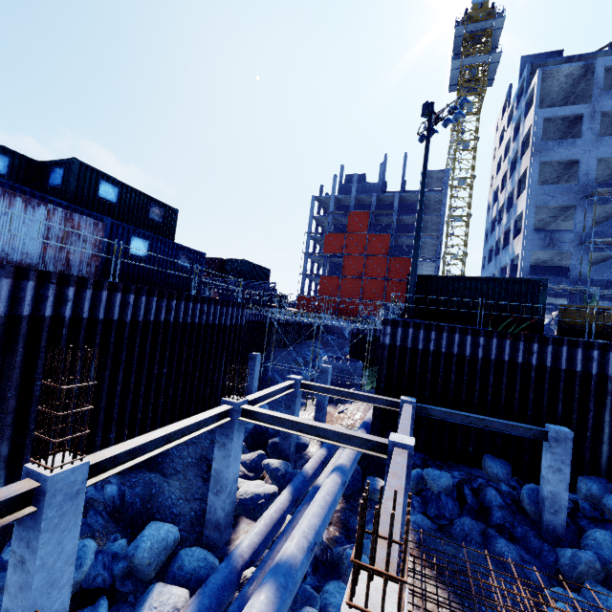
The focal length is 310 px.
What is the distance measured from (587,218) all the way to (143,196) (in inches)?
1317

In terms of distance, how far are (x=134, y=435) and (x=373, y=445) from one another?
352 inches

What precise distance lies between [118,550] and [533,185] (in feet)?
117

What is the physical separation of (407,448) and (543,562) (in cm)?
725

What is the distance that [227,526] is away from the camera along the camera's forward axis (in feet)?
30.4

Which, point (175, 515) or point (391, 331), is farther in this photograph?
point (391, 331)

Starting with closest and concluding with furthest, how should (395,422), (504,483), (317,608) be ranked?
(317,608) → (504,483) → (395,422)

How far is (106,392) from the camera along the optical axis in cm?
1025

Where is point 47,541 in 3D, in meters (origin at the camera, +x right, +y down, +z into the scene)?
(-3.85, 3.51, 4.55)

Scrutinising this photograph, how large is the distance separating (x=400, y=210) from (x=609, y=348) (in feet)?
167

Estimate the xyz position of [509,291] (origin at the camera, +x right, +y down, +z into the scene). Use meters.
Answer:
(9.56, -0.70, 14.40)

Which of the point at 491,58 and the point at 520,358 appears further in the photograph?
the point at 491,58

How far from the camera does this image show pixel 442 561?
9.61 metres

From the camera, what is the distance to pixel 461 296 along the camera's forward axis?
1534 centimetres

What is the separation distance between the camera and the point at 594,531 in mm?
10055

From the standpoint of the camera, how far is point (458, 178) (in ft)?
130

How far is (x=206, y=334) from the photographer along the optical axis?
583 inches

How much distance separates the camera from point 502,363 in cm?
1330

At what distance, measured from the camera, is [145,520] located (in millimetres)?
9711

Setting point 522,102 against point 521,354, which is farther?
point 522,102

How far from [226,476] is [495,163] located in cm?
5122

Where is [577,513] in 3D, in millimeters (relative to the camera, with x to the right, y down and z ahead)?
(9704, 7445, 10953)

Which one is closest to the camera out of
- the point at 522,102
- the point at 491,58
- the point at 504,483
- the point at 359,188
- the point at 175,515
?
the point at 175,515
